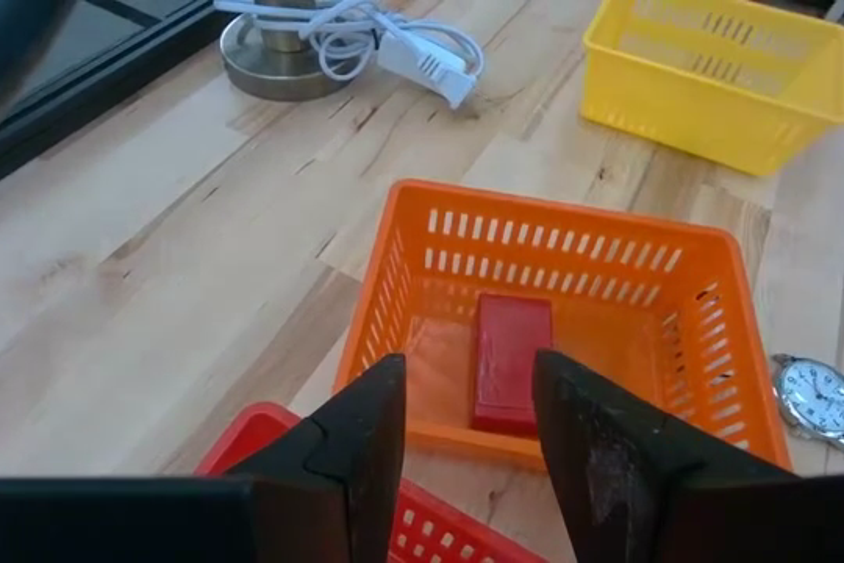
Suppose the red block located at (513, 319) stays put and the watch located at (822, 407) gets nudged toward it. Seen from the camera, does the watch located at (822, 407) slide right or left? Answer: Left.
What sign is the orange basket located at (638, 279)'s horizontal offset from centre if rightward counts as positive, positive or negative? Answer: Positive.
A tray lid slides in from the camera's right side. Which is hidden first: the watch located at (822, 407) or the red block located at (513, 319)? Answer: The watch.
